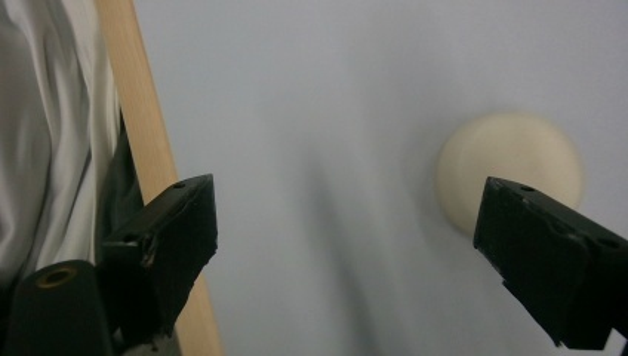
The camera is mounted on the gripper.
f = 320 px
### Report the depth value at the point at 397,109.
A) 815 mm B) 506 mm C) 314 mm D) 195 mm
D)

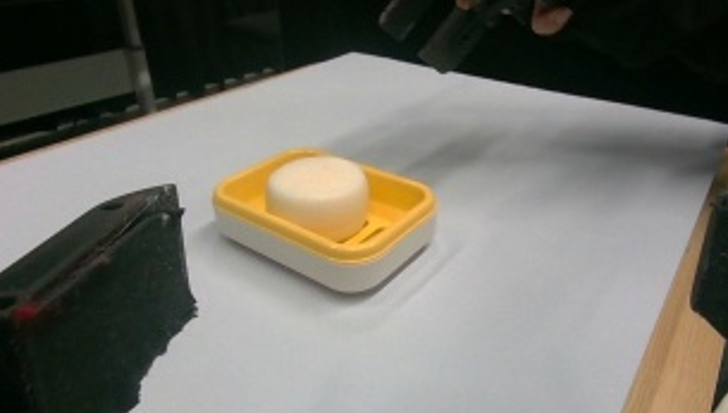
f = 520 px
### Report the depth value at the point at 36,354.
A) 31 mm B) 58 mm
B)

